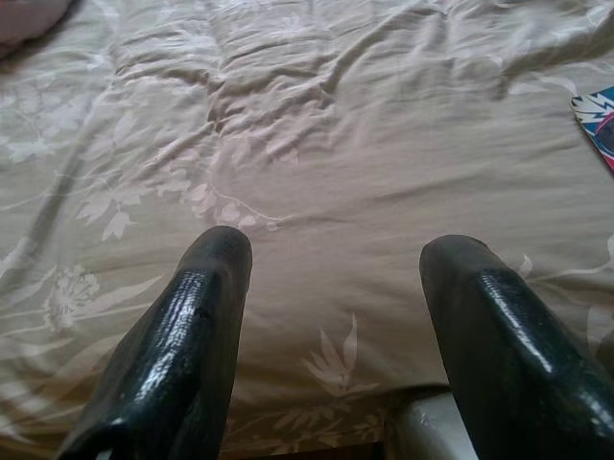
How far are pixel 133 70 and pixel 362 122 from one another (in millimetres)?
309

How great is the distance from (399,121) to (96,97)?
36.5 centimetres

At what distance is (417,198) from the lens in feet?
1.09

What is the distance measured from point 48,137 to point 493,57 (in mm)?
504

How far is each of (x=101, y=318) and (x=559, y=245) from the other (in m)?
0.37

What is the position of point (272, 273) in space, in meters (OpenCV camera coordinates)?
(-0.028, 0.037, 0.316)

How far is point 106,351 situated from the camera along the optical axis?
0.30m

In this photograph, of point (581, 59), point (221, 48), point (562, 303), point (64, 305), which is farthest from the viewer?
point (221, 48)

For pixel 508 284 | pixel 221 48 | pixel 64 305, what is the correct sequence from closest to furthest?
pixel 508 284 → pixel 64 305 → pixel 221 48

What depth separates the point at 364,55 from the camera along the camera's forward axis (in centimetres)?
44.3

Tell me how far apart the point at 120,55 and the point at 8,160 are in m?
0.20

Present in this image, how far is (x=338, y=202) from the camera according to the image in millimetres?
343

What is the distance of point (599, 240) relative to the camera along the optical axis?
0.950 feet

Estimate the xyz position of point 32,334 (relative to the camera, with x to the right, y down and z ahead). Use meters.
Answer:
(-0.228, 0.089, 0.319)

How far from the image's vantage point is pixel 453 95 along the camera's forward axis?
39.0 centimetres

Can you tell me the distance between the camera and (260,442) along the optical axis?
0.37 metres

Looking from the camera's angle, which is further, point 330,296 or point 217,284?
point 330,296

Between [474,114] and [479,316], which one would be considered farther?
[474,114]

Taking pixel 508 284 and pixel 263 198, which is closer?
pixel 508 284

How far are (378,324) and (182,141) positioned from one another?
27.7 cm

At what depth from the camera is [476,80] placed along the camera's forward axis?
1.296 feet

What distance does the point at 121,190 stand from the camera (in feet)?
1.26

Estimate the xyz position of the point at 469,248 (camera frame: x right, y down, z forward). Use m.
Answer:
(0.036, 0.005, 0.086)
